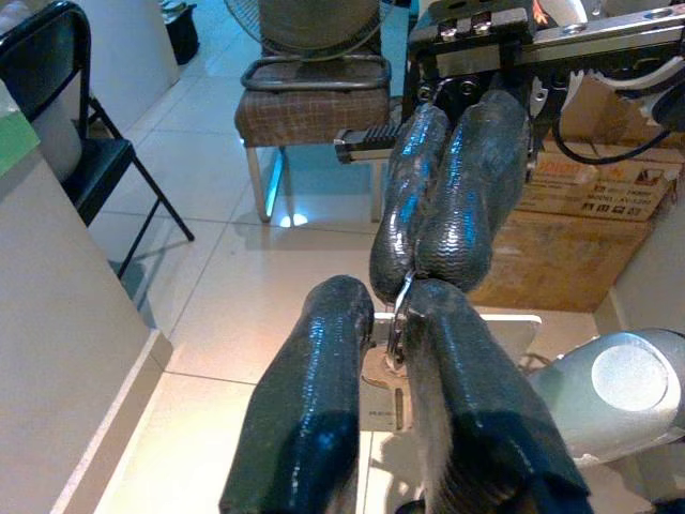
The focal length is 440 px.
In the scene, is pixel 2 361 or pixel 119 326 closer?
pixel 2 361

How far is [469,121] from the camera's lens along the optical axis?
126mm

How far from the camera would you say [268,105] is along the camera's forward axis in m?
1.050

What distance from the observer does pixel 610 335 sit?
33.5cm

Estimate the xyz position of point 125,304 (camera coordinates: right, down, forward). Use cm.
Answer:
(-43.9, 9.5, 86.6)

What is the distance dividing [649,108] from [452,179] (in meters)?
0.241

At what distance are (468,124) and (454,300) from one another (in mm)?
65

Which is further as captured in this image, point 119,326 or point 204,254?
point 204,254

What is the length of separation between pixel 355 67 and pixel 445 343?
116.4 cm

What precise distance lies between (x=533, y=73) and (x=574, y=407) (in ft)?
0.913

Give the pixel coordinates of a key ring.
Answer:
(400,313)

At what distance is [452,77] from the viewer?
149mm

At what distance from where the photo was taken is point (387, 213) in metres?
0.113

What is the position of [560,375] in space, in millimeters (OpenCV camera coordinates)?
(176, 96, 352)

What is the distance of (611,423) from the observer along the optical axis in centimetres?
31.0

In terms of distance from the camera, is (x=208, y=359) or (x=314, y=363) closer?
(x=314, y=363)

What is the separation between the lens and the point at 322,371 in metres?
0.065

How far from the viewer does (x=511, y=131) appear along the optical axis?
0.408ft
